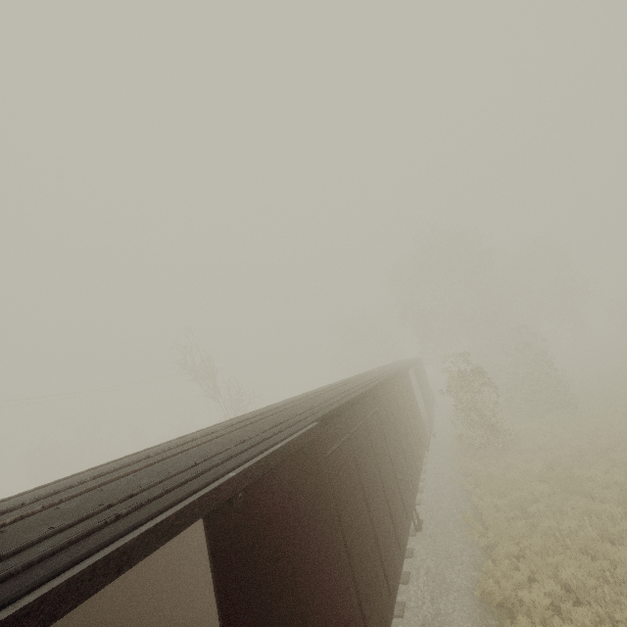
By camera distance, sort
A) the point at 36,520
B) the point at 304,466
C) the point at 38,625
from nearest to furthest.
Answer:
the point at 38,625 → the point at 36,520 → the point at 304,466

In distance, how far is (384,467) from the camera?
25.2ft

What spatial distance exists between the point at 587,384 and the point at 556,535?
22.7 metres

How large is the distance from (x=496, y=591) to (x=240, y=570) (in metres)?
7.56

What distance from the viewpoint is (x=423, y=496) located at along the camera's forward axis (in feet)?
40.0

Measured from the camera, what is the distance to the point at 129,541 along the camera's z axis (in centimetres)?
193

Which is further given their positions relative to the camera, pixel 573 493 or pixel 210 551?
pixel 573 493

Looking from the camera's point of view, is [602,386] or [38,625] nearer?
[38,625]

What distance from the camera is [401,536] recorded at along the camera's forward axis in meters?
7.23

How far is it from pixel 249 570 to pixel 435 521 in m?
10.0

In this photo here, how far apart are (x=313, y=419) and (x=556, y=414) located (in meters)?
19.9

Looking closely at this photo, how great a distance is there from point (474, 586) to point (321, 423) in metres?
6.43

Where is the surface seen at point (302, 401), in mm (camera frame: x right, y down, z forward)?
(-248, 1927, 6891)

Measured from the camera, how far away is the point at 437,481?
13.5m

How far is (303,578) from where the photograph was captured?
3.55m

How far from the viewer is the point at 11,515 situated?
7.97 ft

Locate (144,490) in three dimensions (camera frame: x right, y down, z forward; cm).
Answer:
(-144, 151, 267)

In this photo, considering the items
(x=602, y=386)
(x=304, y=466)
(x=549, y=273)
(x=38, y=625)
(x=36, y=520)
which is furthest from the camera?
(x=549, y=273)

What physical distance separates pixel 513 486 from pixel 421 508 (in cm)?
375

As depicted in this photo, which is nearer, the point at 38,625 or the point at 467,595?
the point at 38,625

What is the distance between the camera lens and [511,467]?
13.4 metres
